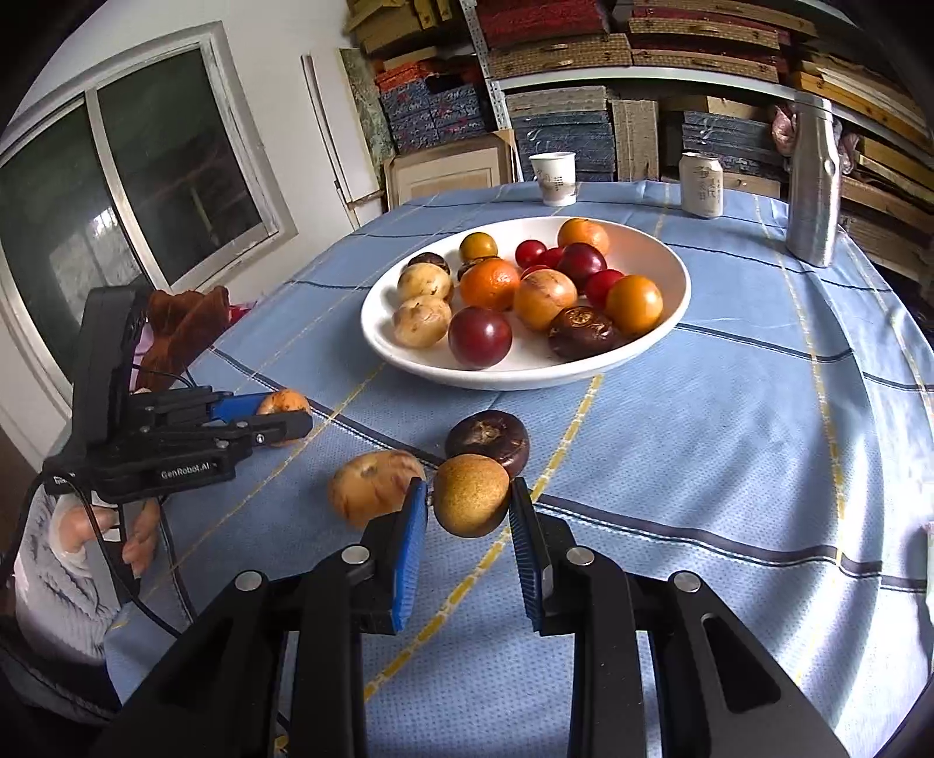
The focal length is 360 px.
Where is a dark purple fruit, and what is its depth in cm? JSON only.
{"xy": [487, 440], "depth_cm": 17.2}
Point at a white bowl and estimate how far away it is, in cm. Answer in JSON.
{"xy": [525, 376], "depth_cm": 17.5}
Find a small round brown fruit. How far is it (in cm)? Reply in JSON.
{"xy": [471, 495], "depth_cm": 11.3}
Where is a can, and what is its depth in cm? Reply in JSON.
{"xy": [700, 183], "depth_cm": 34.2}
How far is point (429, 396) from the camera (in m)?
0.237
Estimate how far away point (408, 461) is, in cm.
16.0
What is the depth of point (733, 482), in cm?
13.8
